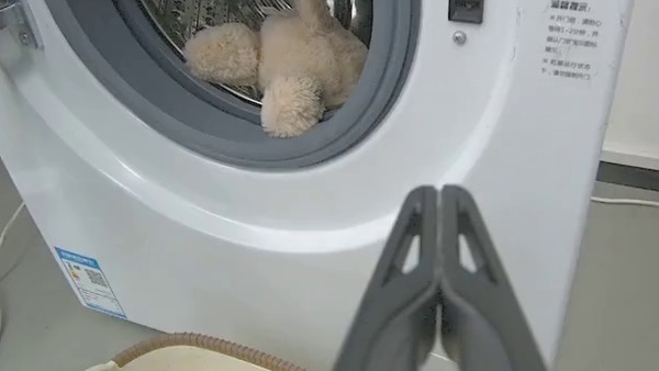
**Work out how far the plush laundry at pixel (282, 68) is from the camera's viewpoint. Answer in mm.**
I'd estimate 536 mm.

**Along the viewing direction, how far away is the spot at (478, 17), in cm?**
About 32.3 cm.

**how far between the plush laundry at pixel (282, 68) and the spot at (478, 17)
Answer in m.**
~0.253 m

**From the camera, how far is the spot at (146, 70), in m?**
Depth: 0.539 m.

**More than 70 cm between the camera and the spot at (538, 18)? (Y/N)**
N

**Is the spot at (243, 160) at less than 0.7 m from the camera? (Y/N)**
Y

